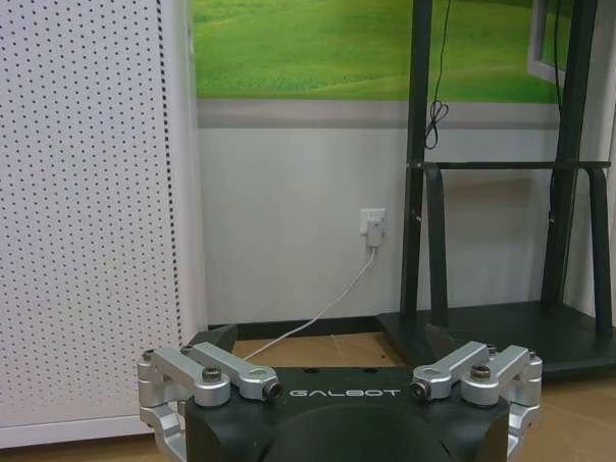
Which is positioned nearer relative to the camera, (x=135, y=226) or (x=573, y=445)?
(x=135, y=226)

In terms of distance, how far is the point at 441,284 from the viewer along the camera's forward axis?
1.06 m

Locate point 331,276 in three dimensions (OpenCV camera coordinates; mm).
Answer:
(81, 156, 1349)

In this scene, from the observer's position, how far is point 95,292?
732 millimetres

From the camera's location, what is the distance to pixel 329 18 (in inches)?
47.44

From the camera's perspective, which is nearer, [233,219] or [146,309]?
[146,309]

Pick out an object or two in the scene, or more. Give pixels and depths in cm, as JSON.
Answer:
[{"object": "wall socket", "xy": [371, 227], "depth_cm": 130.7}]

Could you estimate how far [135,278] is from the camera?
2.427 ft

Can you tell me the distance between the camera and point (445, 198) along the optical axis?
1336 mm

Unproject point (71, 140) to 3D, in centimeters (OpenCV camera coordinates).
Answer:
(-40.2, -15.4, 68.4)

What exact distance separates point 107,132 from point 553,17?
1.39 meters

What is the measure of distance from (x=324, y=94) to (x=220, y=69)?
1.042 ft

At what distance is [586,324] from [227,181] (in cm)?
120.8

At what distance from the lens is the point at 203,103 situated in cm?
119.9

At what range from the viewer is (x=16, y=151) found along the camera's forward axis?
67.4 centimetres

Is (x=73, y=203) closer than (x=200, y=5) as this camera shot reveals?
Yes

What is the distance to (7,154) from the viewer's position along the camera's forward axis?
672 mm

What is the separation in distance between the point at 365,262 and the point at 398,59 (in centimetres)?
65.5
